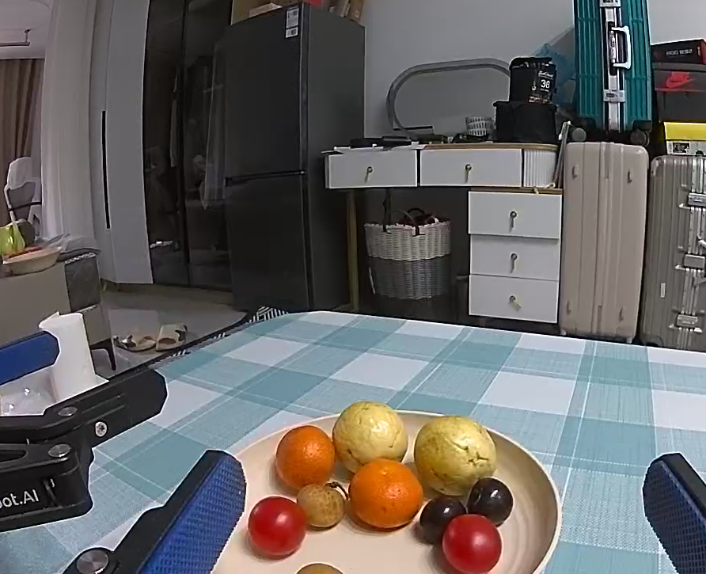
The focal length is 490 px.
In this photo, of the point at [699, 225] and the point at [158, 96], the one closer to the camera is the point at [699, 225].
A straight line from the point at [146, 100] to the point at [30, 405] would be 8.6 feet long.
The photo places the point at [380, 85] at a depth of 7.7 feet.
